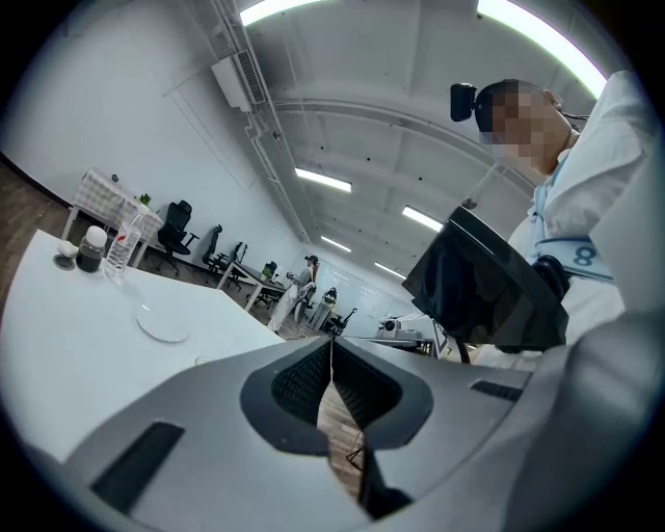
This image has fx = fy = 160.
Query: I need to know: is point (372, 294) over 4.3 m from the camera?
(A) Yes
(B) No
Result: (A) Yes
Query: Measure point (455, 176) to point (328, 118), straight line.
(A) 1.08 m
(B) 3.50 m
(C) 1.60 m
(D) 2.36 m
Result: (D) 2.36 m
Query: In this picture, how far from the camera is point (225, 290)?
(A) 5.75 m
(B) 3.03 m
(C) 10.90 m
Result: (B) 3.03 m
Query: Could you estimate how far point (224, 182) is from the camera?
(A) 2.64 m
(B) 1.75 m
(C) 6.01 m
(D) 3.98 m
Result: (A) 2.64 m
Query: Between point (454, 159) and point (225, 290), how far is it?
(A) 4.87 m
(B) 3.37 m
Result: (A) 4.87 m
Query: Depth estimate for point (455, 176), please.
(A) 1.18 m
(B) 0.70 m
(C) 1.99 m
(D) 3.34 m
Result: (C) 1.99 m
